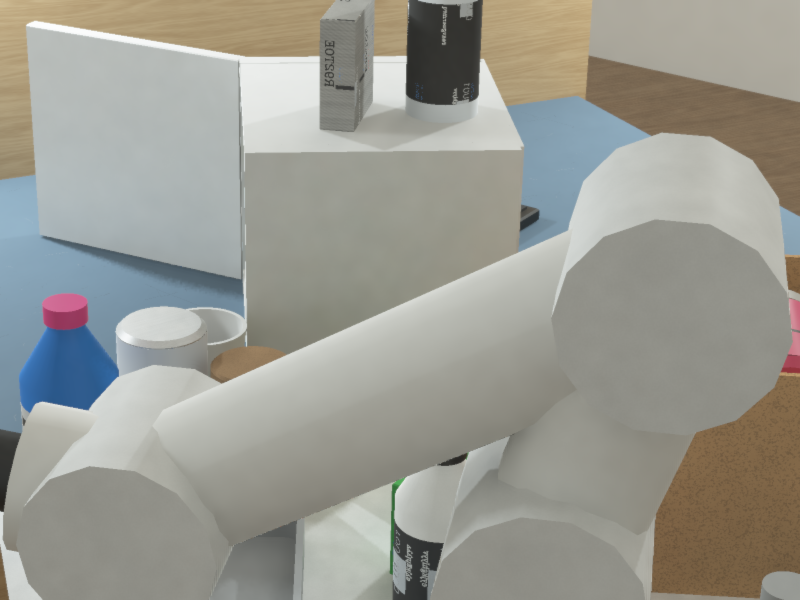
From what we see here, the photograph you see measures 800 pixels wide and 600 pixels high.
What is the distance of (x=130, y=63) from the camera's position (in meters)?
1.634

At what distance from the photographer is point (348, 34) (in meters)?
1.385

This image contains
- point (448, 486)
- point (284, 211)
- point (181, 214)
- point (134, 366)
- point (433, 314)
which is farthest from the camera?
point (181, 214)

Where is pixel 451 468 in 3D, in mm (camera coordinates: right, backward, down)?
(32, -1108, 104)

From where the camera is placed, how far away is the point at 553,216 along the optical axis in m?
1.840

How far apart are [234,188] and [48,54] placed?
220 millimetres

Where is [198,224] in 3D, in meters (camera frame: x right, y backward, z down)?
(-0.187, -1.669, -0.070)

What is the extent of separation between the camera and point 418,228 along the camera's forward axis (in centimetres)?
140.9

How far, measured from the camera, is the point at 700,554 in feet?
3.961

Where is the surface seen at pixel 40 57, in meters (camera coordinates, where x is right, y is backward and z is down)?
(-0.336, -1.676, -0.227)

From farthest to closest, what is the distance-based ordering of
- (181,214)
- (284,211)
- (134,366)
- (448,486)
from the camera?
1. (181,214)
2. (284,211)
3. (134,366)
4. (448,486)

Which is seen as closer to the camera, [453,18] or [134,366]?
[134,366]

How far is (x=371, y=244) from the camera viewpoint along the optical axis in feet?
4.627

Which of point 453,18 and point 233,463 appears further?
point 453,18

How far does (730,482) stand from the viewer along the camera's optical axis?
1.183 meters

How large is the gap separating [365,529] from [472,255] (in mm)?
256

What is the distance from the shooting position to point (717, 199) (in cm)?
82.9

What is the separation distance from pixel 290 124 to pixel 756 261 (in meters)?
0.688

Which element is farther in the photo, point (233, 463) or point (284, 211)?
point (284, 211)

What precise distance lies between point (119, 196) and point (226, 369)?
1.536ft

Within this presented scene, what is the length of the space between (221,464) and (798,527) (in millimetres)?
447

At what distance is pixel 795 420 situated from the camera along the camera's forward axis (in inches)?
45.69

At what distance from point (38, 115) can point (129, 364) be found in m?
0.490
